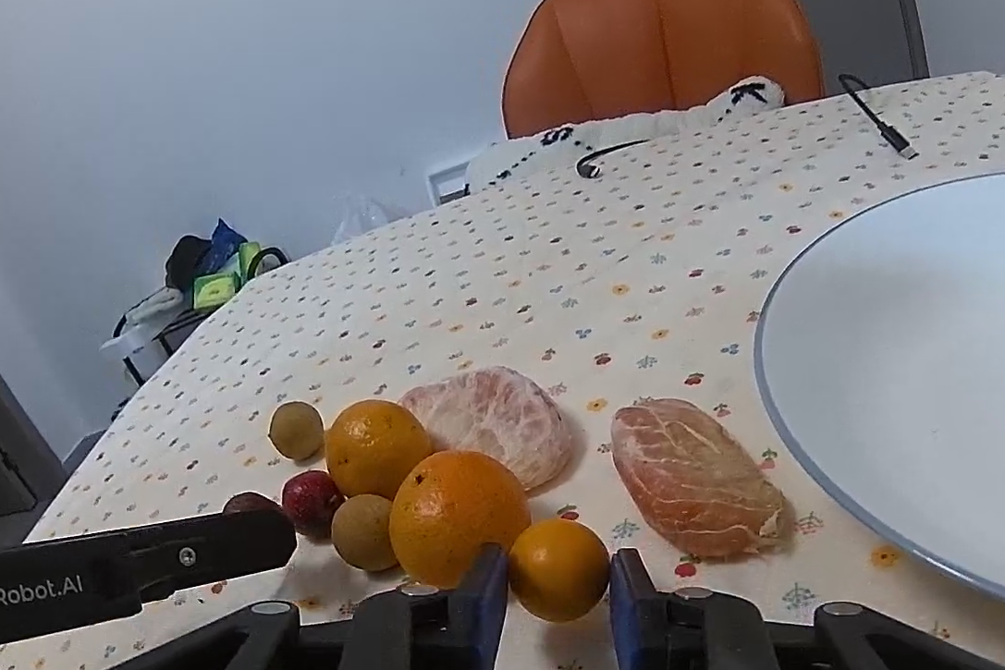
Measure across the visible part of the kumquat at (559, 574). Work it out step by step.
True size ≈ 2.2 cm
Endpoints: (559, 518), (559, 624)
Size in pixels = 624 - 518 = 106 px
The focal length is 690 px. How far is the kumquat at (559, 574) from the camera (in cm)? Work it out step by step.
Distance from the camera = focal length · true size / size in pixels = 690 · 2.2 / 106 = 14.3 cm
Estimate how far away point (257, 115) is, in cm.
169.9
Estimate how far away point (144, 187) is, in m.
1.809
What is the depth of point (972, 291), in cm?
21.5
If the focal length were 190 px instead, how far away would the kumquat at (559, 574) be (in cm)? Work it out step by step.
Distance from the camera = focal length · true size / size in pixels = 190 · 2.2 / 106 = 3.9 cm
